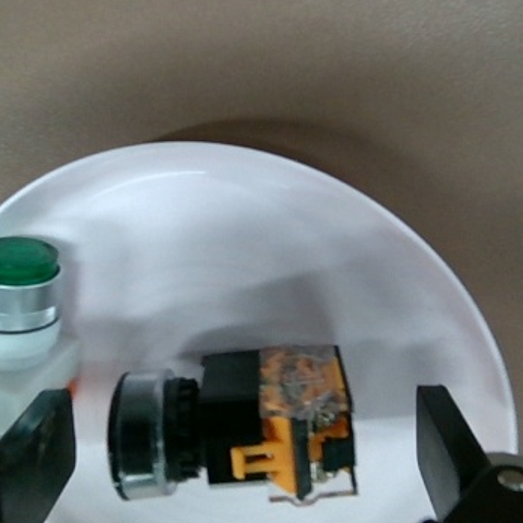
1. Measure how far the orange switch at (x=250, y=424) is from the gripper's fingertips. Report lengths in inches. Format: JSON
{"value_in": 0.3}
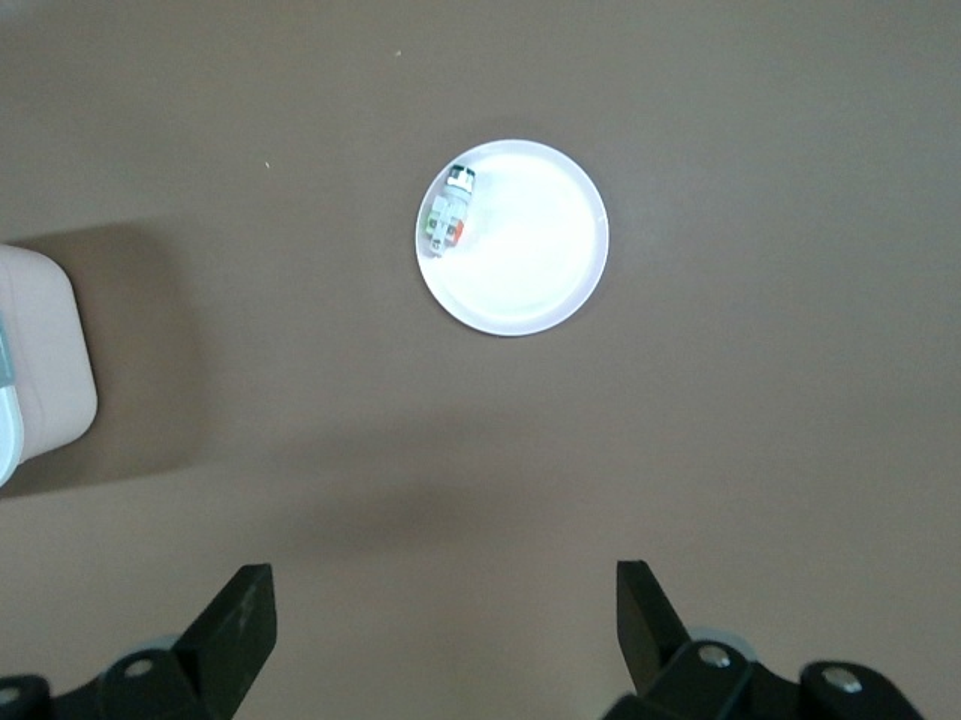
2. Measure how far the component at (x=451, y=216) is from the gripper's fingertips. Report lengths in inches. Format: JSON
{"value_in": 16.5}
